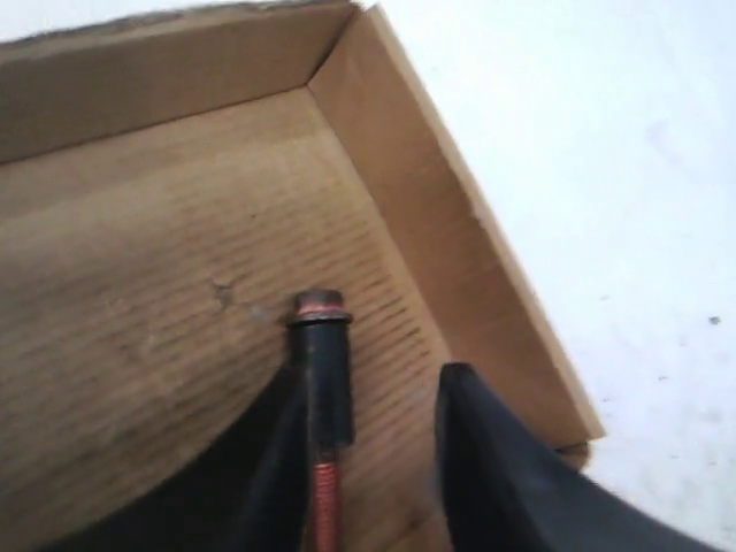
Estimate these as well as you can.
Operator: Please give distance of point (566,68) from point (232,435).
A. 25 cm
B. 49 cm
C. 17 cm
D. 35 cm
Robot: A
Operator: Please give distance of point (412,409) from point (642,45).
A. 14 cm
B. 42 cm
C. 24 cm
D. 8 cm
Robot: C
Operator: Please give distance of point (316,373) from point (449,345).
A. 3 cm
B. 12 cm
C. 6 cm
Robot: C
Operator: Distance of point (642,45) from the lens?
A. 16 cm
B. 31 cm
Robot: B
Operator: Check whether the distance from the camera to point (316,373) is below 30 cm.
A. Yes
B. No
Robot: A
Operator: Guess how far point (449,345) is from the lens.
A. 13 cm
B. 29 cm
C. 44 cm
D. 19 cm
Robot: D
